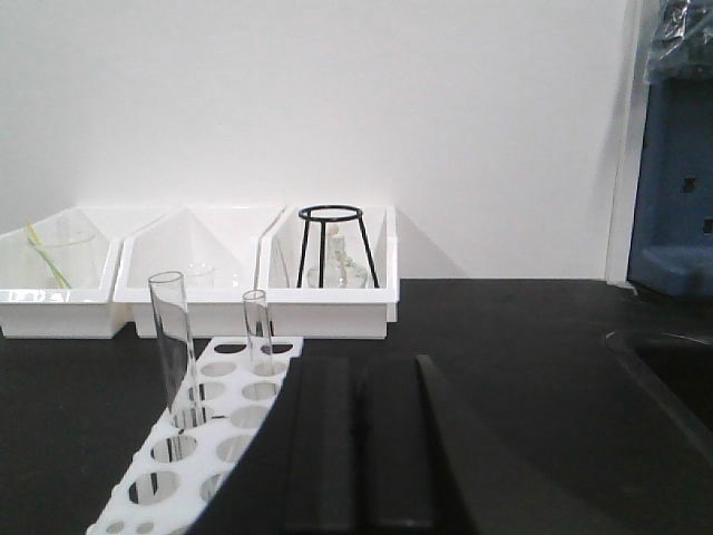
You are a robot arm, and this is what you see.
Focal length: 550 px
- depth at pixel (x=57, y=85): 772 millimeters
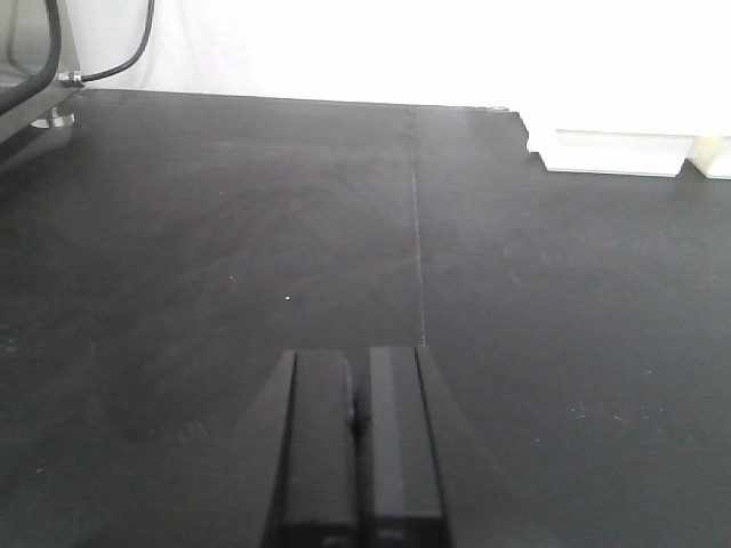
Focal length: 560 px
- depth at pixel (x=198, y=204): 504 millimeters
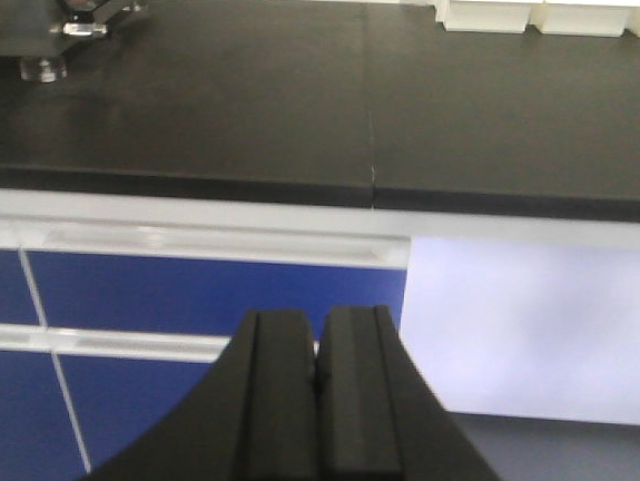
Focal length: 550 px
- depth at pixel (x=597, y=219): 480 millimeters
